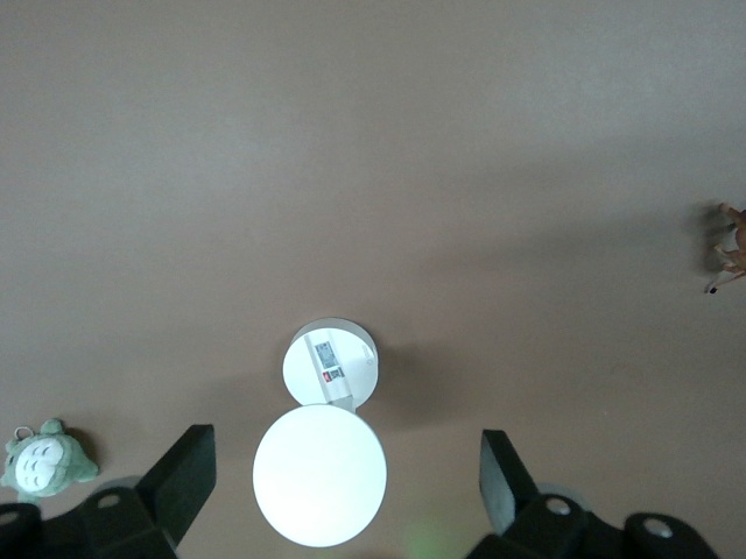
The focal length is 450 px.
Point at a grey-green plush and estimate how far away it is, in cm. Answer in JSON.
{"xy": [47, 457], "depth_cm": 56.8}
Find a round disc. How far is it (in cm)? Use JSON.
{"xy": [319, 473], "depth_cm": 38.9}
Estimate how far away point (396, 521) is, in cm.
66.1
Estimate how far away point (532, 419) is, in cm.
61.6
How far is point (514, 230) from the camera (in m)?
0.546
